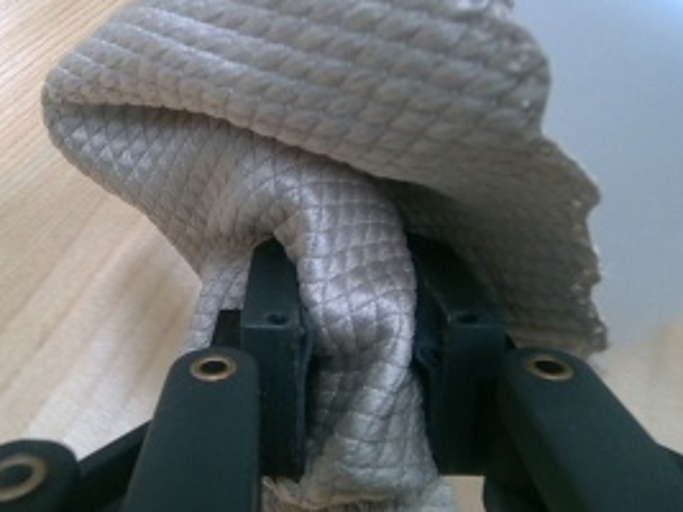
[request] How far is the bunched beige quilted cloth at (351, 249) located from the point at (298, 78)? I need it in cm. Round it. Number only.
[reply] 3
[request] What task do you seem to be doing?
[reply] Gripping and handling a cloth
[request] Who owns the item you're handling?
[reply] I can't tell from the photo who owns it.
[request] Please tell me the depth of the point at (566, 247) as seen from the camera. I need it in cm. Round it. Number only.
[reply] 9
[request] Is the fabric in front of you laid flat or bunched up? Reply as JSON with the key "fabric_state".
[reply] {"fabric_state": "bunched up"}
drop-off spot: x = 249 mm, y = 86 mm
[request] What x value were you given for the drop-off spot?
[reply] 249 mm
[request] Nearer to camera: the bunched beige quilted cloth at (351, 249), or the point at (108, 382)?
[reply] bunched beige quilted cloth at (351, 249)
